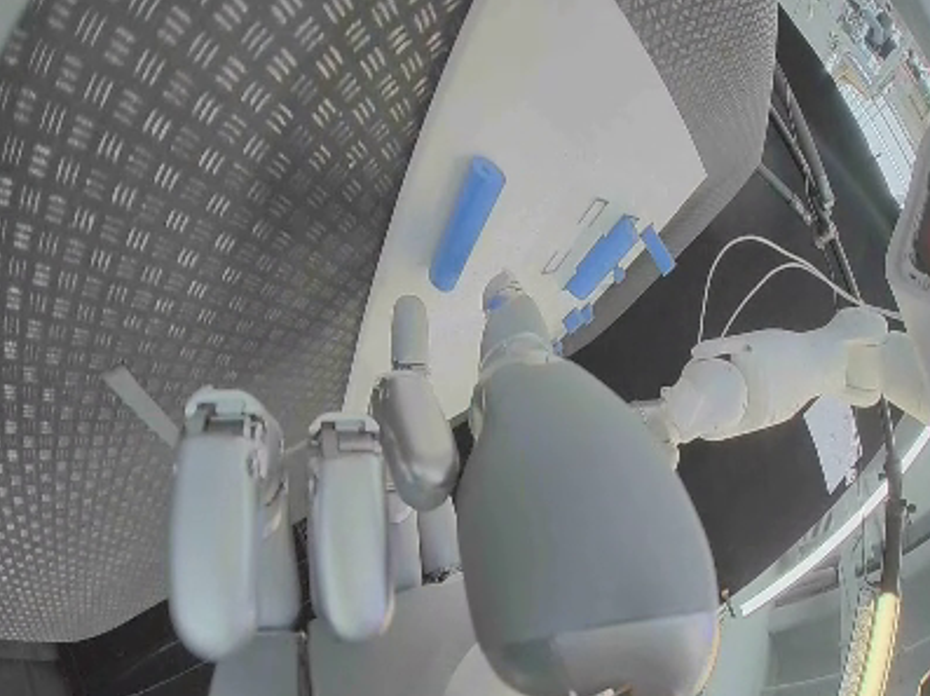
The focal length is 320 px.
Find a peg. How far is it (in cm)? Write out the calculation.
Location: (465, 221)
Endpoints: (441, 290), (490, 160)
Size in the image = sqrt((490 - 441)^2 + (290 - 160)^2) = 139 px
Actual size: about 5.0 cm
Distance from the camera = focal length * actual size / size in the image = 320 * 5.0 / 139 = 11.5 cm
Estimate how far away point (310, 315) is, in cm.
12.8
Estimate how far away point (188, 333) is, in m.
0.087
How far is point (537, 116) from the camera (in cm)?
10.6
